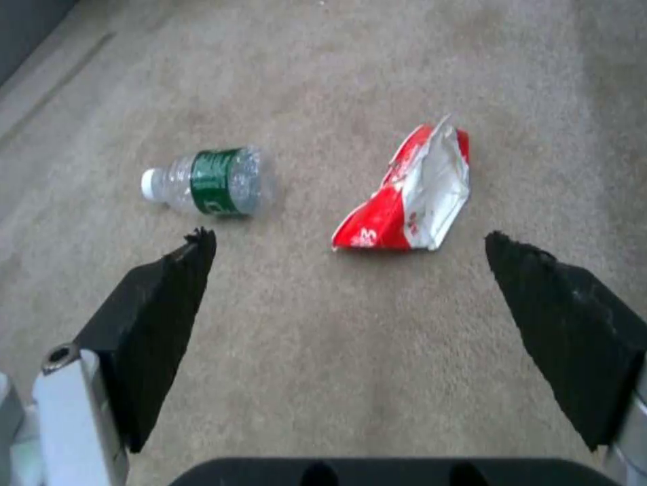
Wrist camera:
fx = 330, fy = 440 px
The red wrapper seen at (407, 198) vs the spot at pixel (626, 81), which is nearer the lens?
It's the red wrapper seen at (407, 198).
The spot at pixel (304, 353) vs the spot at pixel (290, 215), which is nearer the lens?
It's the spot at pixel (304, 353).
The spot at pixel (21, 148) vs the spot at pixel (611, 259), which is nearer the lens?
It's the spot at pixel (611, 259).
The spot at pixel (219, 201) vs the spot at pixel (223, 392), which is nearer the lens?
It's the spot at pixel (223, 392).
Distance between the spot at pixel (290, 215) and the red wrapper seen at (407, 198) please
~15.2 cm
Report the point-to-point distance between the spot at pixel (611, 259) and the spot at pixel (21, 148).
They're about 89.3 cm apart.
